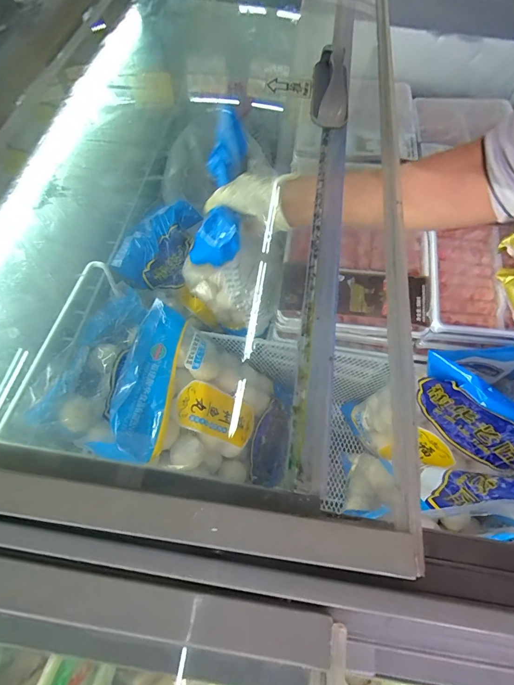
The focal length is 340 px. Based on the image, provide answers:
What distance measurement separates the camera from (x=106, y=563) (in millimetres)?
175

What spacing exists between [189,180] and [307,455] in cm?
62.6

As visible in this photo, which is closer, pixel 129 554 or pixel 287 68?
pixel 129 554

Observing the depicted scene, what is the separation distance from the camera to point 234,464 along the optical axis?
534 millimetres

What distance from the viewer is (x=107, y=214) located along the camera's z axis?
0.509 metres

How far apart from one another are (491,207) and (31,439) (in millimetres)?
555

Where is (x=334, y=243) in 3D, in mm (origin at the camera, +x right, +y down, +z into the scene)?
(66, -85, 293)

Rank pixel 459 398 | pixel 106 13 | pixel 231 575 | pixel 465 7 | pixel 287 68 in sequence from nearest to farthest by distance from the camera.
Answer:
pixel 231 575, pixel 459 398, pixel 106 13, pixel 465 7, pixel 287 68

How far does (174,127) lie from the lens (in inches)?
25.87

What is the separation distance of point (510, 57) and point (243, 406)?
822 mm

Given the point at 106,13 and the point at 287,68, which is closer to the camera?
the point at 106,13

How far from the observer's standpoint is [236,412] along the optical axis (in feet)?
1.702

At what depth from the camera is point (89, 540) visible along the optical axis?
7.05 inches

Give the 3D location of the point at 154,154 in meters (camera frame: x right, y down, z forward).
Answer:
(-0.184, -0.336, 0.609)

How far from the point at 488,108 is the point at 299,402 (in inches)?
31.62

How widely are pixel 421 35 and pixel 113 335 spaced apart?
77.3 cm

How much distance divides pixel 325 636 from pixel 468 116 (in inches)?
35.06

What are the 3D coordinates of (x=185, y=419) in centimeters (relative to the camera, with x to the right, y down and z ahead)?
(-10.1, 10.9, 47.6)

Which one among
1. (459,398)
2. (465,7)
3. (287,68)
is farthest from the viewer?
(287,68)

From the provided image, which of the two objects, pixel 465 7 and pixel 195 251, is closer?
pixel 195 251

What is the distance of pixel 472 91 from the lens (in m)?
0.691

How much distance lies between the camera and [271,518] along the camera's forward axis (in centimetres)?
18.8

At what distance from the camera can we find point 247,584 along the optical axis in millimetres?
174
